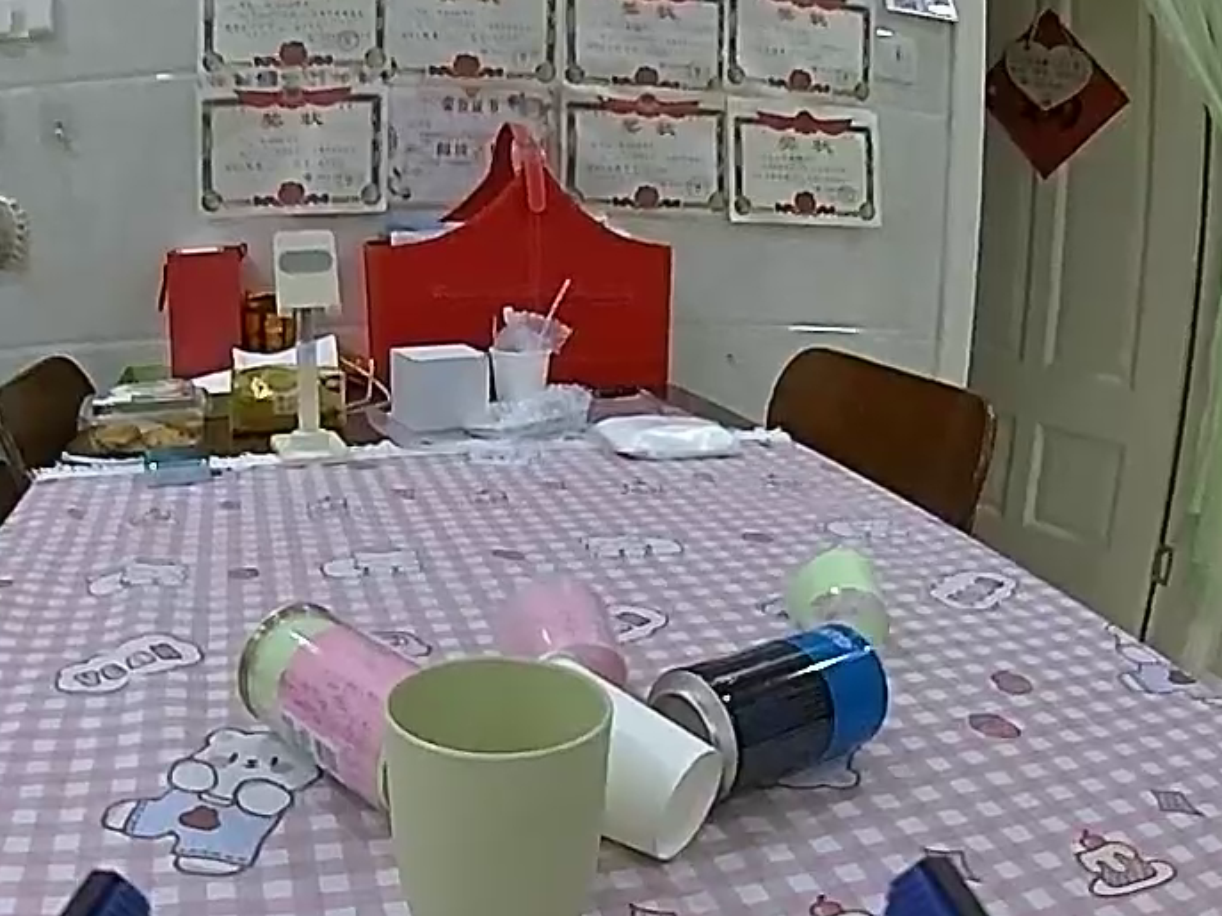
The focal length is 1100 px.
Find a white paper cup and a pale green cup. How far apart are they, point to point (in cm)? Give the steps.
White paper cup: at (666, 776), depth ~ 44.8 cm
Pale green cup: at (479, 872), depth ~ 36.1 cm
Difference across the image ~ 7.7 cm
Depth difference = 44.8 - 36.1 = 8.7 cm
Distance = sqrt(difference across the image**2 + depth difference**2) = sqrt(7.7**2 + 8.7**2) = 11.6 cm
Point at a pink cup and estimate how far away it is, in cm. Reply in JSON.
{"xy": [557, 614], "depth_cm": 59.1}
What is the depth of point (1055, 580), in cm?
260.7
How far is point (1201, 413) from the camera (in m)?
2.196
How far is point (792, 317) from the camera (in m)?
1.774
